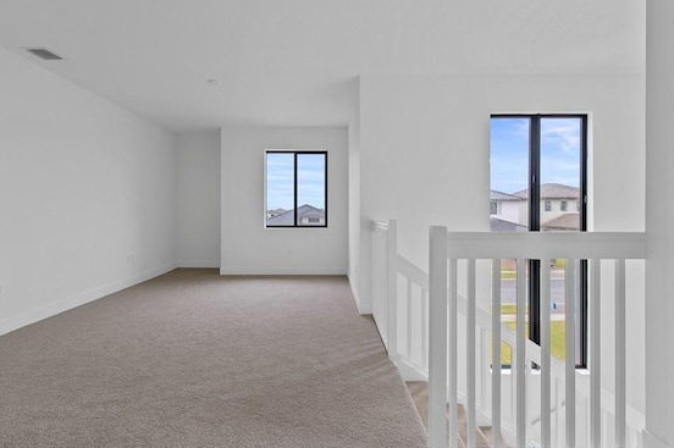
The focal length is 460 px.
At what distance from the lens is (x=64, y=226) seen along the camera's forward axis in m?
4.89

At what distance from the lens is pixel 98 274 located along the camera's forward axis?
18.5 feet

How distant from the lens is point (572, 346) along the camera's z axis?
2024 mm

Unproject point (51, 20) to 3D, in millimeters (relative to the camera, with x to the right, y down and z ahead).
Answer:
(-2103, -1503, 3359)

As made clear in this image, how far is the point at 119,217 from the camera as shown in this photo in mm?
6214

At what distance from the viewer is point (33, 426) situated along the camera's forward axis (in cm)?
221

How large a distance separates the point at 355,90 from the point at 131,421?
4158 millimetres

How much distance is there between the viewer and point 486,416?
3584 mm

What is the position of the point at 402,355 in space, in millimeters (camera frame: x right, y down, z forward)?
(593, 1200, 4175)

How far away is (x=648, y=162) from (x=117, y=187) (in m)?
6.00

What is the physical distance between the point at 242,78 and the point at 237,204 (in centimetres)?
330

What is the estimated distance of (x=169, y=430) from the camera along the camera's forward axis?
7.15ft

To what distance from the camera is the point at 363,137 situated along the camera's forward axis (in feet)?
15.8

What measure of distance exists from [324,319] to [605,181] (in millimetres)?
3224

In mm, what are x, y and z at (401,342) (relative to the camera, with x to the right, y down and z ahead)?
(638, 1181, 4575)

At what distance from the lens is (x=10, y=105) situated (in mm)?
4032

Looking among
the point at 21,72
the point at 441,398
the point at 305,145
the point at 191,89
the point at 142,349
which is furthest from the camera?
the point at 305,145

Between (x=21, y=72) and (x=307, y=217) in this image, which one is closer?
(x=21, y=72)

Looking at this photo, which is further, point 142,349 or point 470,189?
point 470,189

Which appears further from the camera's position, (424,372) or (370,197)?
(370,197)

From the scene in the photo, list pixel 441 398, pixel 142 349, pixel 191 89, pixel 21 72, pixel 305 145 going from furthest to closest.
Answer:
pixel 305 145 > pixel 191 89 > pixel 21 72 > pixel 142 349 > pixel 441 398

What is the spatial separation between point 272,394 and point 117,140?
16.0 ft

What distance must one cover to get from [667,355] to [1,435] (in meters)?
2.90
